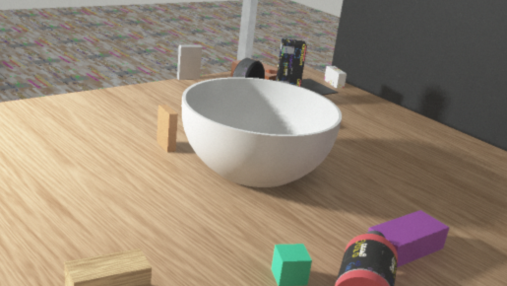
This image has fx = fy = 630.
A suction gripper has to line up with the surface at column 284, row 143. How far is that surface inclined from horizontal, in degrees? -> 88 degrees
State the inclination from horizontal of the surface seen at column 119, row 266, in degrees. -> 0 degrees
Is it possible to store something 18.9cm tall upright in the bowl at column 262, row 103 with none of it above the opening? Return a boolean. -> false
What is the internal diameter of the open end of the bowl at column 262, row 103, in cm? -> 24.8cm
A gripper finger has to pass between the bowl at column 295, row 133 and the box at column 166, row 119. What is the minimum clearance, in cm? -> 1.6cm
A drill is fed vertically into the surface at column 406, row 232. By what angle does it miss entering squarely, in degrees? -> 0 degrees
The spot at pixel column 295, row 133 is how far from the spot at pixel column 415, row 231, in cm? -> 34.0cm
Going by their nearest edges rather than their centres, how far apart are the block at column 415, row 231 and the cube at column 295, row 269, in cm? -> 11.2cm
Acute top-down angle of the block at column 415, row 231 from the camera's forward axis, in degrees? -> 51 degrees
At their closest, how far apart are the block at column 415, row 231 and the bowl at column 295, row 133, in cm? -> 15.4cm
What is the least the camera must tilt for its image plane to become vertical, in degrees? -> 23 degrees
